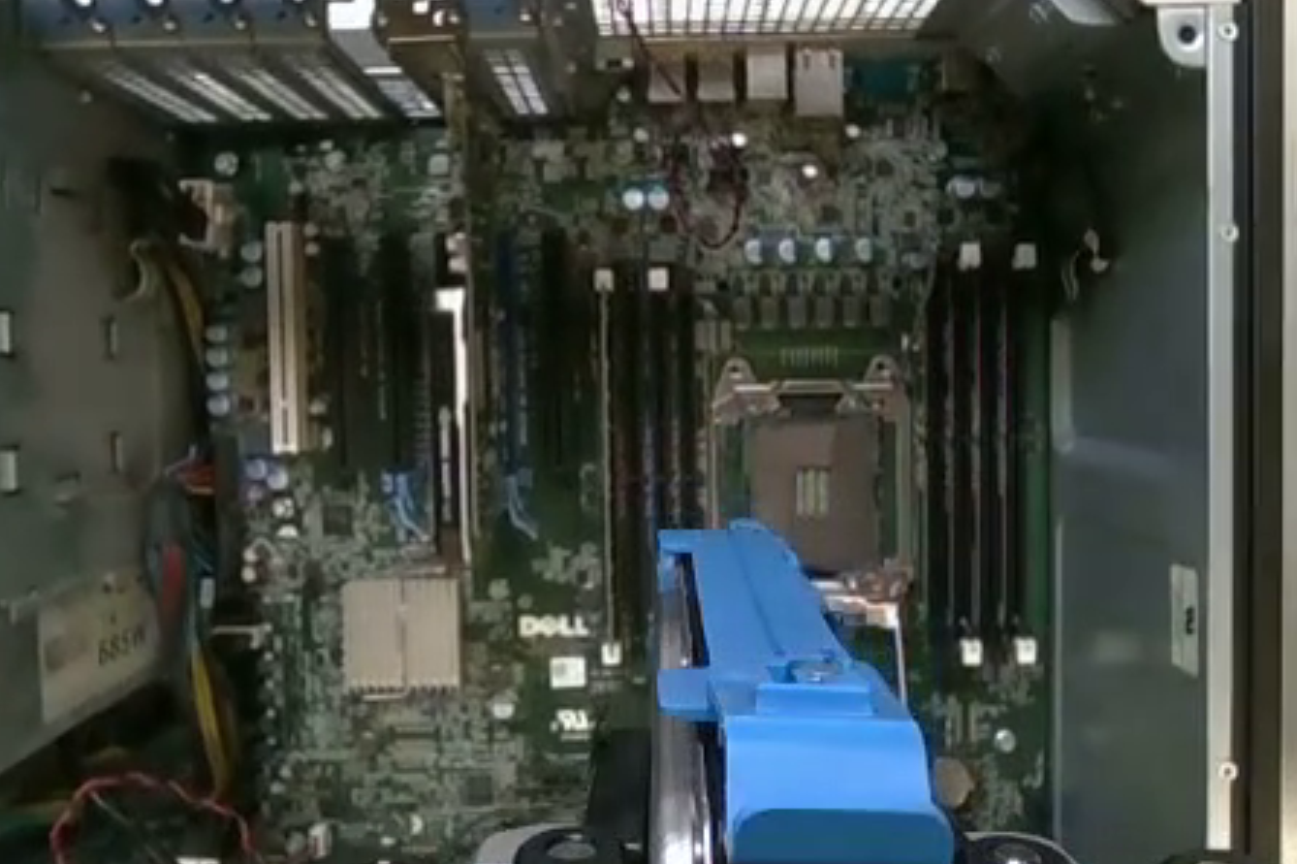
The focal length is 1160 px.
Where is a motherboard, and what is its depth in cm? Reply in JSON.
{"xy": [446, 589], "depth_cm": 44.2}
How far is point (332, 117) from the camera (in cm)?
42.8
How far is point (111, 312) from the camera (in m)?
0.386
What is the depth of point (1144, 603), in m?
0.366
